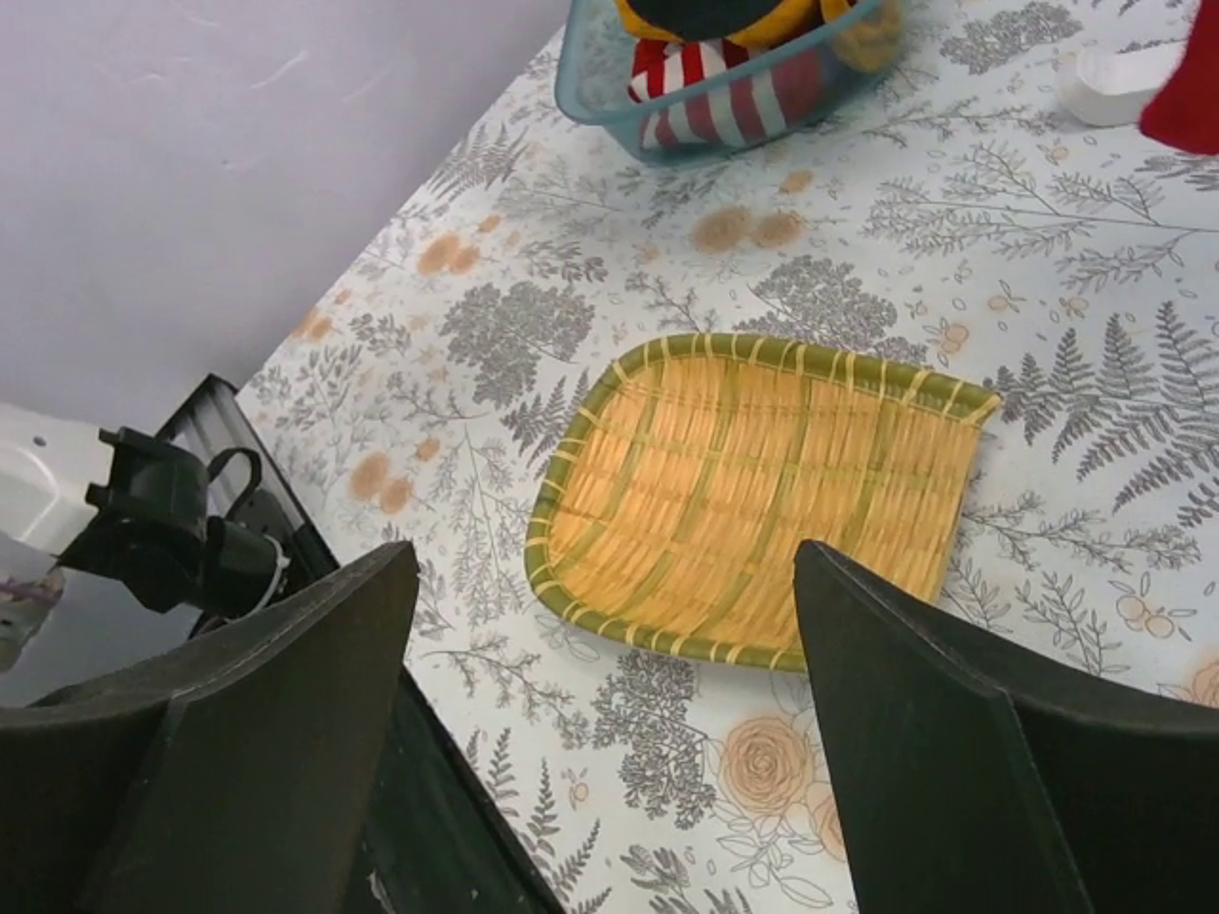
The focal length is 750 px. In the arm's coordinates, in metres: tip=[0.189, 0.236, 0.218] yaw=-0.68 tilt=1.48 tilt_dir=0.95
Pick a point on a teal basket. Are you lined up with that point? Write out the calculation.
Teal basket: at (734, 86)
Going straight down, the gripper lands at: (861, 763)
Error right in the picture ≈ 0.010 m (measured in the arm's xy plane; from this camera angle, the point appears left of the landing spot)
Error up in the picture ≈ 0.366 m
Picture right, in the arm's axes = (cos(yaw), sin(yaw)) = (cos(-0.68), sin(-0.68)) = (0.778, -0.629)
Picture up, in the arm's axes = (-sin(yaw), cos(yaw)) = (0.629, 0.778)
Move = error right × picture right + error up × picture up = 0.010 × (0.778, -0.629) + 0.366 × (0.629, 0.778) = (0.238, 0.278) m
Goal = tip + move = (0.189, 0.236) + (0.238, 0.278) = (0.427, 0.514) m
Length of the move = √(0.238² + 0.278²) = 0.366 m
Lined up (within 0.02 m)? 0.366 ≥ 0.02, so no
